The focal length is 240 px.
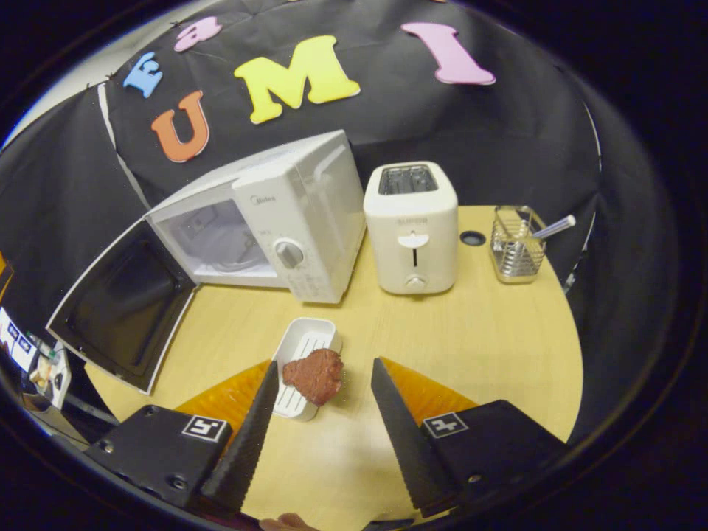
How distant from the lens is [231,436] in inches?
2.17

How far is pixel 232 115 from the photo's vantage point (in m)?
0.530

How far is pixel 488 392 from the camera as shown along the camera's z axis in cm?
21.4

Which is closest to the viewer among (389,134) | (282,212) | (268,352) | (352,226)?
(282,212)

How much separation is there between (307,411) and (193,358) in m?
0.276

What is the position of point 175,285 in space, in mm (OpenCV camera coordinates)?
(-417, 51, 438)

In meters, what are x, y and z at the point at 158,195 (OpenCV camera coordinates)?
(-0.819, -0.357, 0.717)

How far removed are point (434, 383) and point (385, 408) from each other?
0.096 ft

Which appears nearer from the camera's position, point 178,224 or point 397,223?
point 397,223

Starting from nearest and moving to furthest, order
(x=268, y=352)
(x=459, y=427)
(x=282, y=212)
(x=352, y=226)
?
(x=459, y=427)
(x=282, y=212)
(x=268, y=352)
(x=352, y=226)

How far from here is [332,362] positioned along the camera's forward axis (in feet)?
0.664

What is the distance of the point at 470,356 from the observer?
0.860 ft

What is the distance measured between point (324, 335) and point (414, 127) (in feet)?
1.894

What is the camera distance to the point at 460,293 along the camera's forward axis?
35.2 cm

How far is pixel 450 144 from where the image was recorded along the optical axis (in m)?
0.503

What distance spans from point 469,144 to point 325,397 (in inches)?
26.15

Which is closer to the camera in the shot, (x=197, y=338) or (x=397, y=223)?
(x=397, y=223)

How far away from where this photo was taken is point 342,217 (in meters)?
0.372

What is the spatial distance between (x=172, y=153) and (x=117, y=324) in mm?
754

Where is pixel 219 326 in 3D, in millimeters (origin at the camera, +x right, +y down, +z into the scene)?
(-258, 136, 392)

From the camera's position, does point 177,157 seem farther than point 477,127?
Yes

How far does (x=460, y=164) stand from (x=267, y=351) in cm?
65.6

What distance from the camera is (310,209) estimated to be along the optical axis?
27.5 cm
